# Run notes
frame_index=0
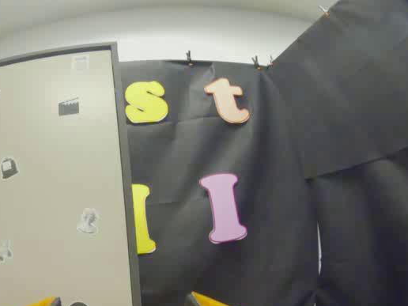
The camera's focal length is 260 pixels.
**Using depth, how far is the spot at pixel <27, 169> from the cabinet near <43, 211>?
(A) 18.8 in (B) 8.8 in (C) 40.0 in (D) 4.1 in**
D

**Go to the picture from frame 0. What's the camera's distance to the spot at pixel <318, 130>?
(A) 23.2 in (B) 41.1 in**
B

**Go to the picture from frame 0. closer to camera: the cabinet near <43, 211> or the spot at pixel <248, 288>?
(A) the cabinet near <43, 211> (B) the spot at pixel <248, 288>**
A

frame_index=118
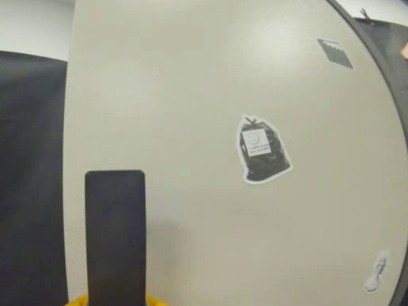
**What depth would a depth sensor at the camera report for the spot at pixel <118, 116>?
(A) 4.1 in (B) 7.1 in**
B

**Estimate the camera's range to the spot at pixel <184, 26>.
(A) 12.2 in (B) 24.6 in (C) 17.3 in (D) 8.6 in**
D

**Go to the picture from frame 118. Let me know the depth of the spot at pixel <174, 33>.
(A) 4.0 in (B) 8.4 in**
B

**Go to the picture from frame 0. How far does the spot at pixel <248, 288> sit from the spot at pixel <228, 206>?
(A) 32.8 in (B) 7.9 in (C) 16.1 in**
C

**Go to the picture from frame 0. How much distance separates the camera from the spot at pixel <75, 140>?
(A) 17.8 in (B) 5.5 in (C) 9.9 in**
A

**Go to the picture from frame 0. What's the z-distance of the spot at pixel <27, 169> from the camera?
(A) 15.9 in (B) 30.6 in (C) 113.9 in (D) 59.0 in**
A

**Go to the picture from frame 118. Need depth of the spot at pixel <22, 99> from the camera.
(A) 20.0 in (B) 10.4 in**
A

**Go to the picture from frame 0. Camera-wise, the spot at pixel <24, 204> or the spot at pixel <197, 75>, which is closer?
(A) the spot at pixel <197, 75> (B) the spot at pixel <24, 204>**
B

